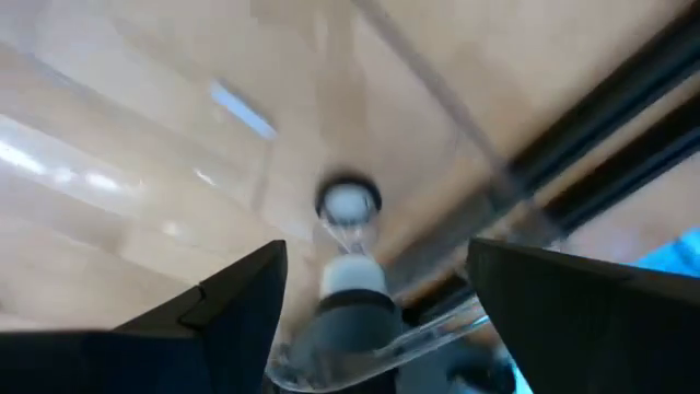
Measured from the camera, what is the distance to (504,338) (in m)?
0.091

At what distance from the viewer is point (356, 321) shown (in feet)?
0.630

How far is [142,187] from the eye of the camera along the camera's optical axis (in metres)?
0.247

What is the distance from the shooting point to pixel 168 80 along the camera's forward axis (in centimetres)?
20.0

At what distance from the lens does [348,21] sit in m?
0.184

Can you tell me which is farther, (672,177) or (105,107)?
(672,177)

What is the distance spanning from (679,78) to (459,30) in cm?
12.0

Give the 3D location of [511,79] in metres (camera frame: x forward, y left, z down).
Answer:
(0.205, -0.094, -0.067)

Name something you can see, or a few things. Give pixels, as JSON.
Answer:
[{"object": "black-capped hourglass", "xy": [349, 263]}]

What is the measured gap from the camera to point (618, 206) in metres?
0.251

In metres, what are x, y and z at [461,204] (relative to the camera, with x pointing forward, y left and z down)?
(0.262, -0.083, 0.006)

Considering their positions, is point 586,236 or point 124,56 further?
point 586,236

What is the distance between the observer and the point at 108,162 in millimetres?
233

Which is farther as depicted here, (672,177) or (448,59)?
(672,177)

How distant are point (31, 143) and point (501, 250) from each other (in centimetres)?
27.8

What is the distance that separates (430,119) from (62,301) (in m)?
0.360

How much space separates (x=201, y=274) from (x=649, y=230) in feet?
1.173

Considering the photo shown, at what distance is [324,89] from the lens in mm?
206
